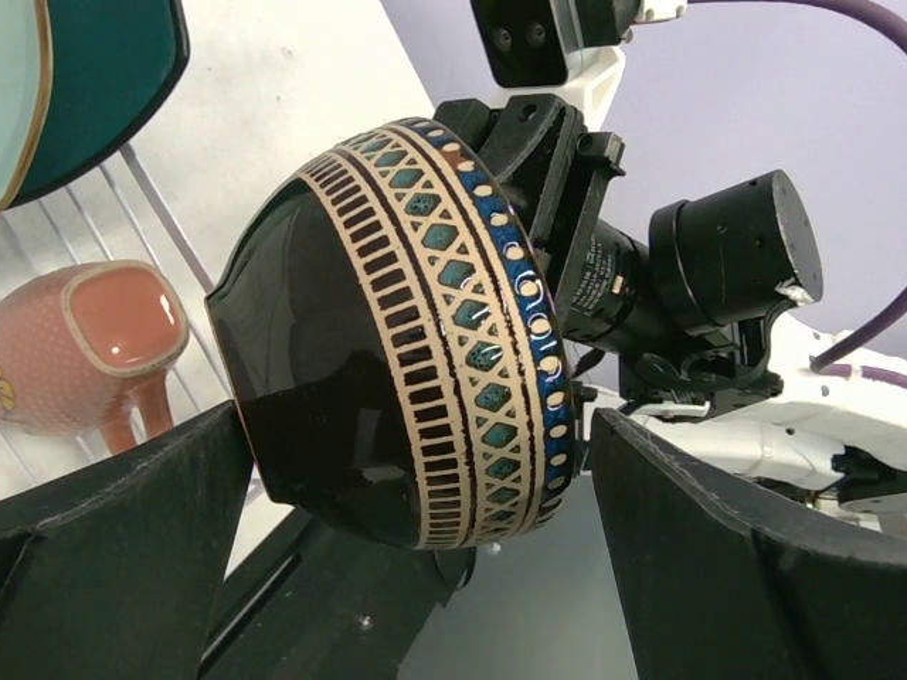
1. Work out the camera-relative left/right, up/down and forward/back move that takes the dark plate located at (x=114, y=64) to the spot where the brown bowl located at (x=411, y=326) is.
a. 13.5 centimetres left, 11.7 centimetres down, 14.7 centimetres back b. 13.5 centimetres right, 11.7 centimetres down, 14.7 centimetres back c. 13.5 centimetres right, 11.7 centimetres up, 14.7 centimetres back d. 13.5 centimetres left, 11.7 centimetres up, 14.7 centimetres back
b
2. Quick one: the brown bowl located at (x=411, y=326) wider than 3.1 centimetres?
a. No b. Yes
b
